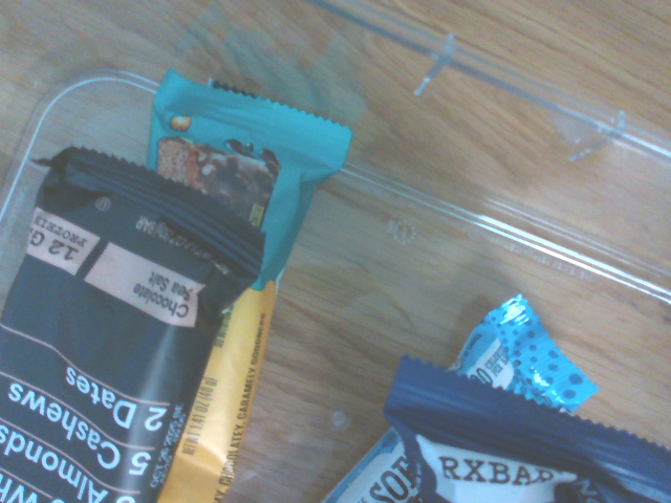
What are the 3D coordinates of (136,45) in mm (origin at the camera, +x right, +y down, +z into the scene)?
(-60, -60, 191)

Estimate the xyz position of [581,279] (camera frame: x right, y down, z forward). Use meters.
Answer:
(0.081, 0.011, 0.211)

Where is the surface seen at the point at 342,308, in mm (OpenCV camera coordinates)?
(2, 20, 201)

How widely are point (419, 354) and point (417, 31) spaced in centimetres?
10.2

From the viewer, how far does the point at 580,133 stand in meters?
0.210

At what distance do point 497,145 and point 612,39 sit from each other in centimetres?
5.3

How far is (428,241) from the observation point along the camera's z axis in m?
0.204

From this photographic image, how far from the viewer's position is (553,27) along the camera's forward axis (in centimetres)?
20.8

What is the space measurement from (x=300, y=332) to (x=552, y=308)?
8.3 cm

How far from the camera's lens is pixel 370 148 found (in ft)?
0.659

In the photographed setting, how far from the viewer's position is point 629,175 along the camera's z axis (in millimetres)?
213

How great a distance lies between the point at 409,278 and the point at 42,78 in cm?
12.6

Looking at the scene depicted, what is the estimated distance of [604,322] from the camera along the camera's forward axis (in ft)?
0.698

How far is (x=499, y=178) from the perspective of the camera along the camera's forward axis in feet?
0.678

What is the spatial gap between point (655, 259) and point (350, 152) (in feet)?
0.357

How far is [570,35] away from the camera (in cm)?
20.8

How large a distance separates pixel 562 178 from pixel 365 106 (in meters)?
0.069

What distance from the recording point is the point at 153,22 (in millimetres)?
192
